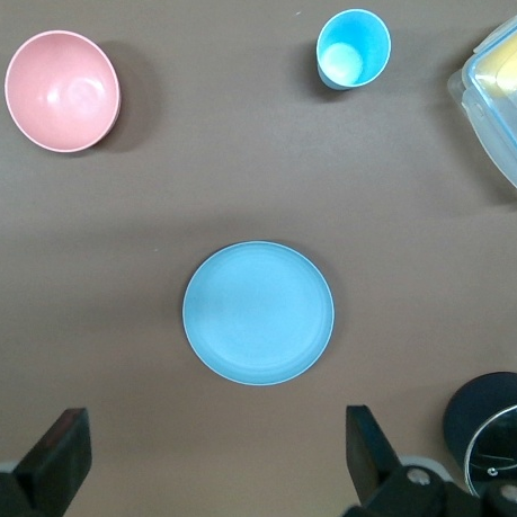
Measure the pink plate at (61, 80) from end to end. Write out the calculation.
Actual size ≈ 13.8 cm
Opposite edges: (22, 131), (101, 51)
Apparent size = √((101 − 22)² + (131 − 51)²) = 112 px
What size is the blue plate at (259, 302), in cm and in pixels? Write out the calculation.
Actual size ≈ 20.3 cm
Opposite edges: (183, 313), (333, 313)
Apparent size = 333 − 183 = 150 px
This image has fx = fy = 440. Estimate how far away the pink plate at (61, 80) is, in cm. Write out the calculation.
Distance from the camera = focal length × actual size ÷ apparent size = 440 × 13.8 ÷ 112 = 54.2 cm
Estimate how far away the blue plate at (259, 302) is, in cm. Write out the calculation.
Distance from the camera = focal length × actual size ÷ apparent size = 440 × 20.3 ÷ 150 = 59.5 cm
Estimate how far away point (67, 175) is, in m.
0.574
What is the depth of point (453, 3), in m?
0.504
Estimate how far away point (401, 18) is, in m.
0.511
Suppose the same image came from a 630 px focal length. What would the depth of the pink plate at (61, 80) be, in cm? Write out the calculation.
Distance from the camera = focal length × actual size ÷ apparent size = 630 × 13.8 ÷ 112 = 77.6 cm
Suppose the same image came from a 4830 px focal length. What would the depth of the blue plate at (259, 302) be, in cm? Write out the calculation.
Distance from the camera = focal length × actual size ÷ apparent size = 4830 × 20.3 ÷ 150 = 653.7 cm
